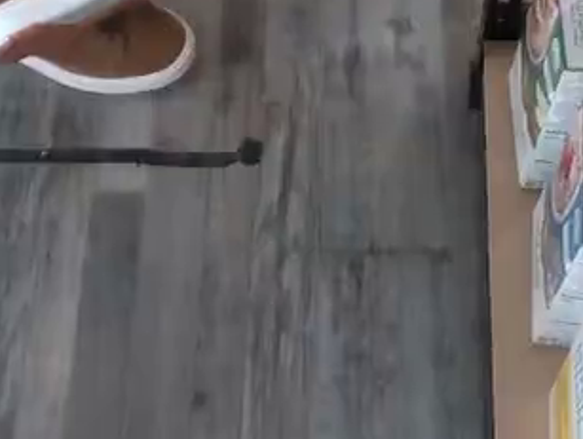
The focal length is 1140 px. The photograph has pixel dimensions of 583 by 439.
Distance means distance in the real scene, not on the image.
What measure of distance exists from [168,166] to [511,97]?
36.4 cm

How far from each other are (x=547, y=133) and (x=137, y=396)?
1.485 ft

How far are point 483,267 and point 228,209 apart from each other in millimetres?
266

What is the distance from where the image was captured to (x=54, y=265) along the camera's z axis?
3.818ft

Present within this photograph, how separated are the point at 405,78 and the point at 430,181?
132 millimetres

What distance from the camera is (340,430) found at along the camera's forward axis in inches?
41.90

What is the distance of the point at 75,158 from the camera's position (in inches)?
48.16

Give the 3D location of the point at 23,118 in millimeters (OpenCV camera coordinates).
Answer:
(-291, -109, 1251)

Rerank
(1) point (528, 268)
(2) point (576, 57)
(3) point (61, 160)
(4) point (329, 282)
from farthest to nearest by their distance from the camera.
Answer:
(3) point (61, 160) > (4) point (329, 282) > (1) point (528, 268) > (2) point (576, 57)

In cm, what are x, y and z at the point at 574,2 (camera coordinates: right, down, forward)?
(23.0, -17.5, 92.5)

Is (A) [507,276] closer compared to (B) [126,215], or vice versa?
(A) [507,276]

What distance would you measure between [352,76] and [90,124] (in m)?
0.289

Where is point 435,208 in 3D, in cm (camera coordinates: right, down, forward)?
(14.8, -1.2, 116.8)

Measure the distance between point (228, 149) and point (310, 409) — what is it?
30.1 centimetres

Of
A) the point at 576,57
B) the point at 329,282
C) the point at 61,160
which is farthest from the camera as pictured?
the point at 61,160

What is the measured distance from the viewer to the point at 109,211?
1.188 metres

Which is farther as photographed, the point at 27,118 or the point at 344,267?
the point at 27,118

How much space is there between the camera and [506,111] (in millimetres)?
1135

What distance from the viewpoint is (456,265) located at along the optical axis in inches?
44.80

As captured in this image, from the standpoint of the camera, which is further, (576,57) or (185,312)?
(185,312)

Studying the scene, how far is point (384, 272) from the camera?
3.729 ft

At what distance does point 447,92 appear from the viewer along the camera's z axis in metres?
1.235

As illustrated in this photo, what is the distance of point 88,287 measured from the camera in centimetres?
114.8
